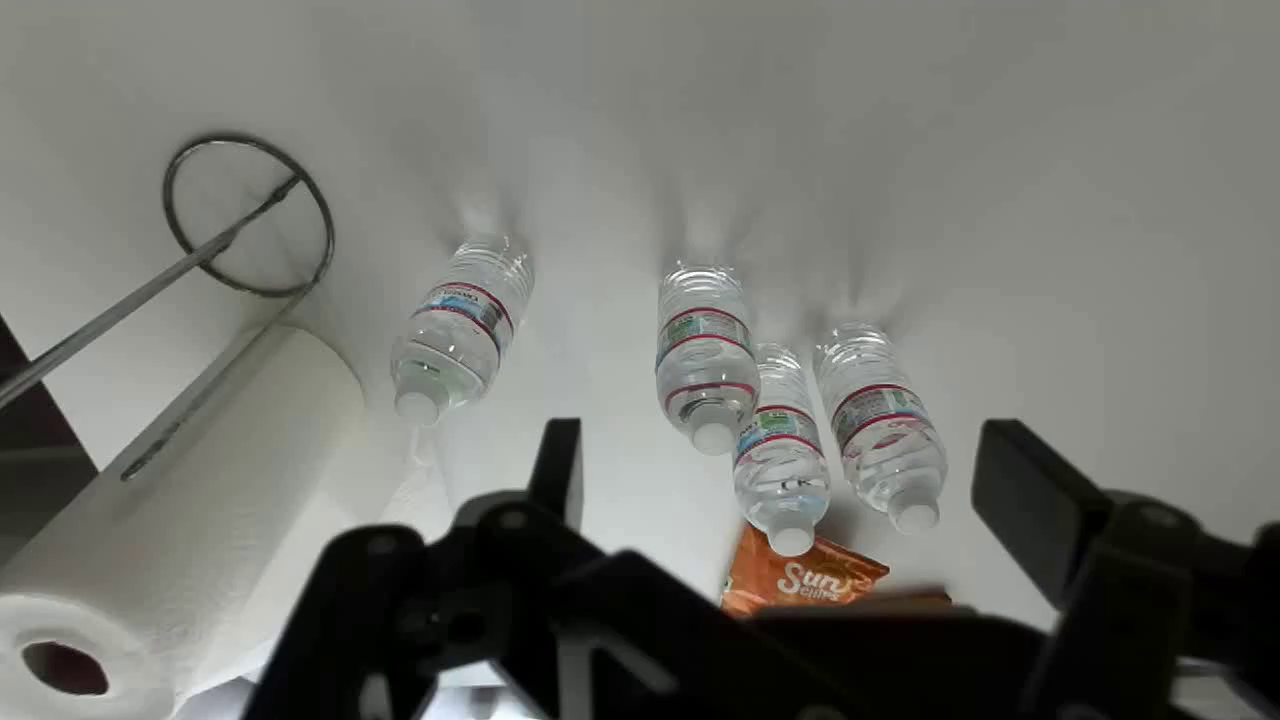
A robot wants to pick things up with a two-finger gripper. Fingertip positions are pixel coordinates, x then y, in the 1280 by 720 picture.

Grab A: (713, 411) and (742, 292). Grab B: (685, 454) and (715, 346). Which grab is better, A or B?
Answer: B

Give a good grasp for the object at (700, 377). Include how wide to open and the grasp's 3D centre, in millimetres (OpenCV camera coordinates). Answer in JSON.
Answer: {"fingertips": [[650, 384], [769, 428]], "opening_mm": 78, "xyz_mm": [40, 26, 439]}

